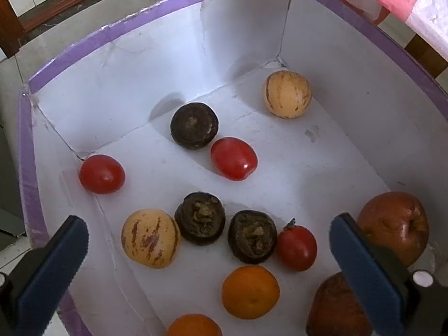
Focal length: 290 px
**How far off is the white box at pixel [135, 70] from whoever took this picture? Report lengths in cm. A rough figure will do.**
23cm

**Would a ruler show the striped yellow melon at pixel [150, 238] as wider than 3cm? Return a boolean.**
true

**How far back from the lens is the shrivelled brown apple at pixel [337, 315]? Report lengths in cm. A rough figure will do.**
16cm

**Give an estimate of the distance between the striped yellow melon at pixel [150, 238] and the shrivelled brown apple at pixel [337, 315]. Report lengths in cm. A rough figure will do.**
14cm

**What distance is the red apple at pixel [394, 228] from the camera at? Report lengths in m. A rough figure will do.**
0.18m

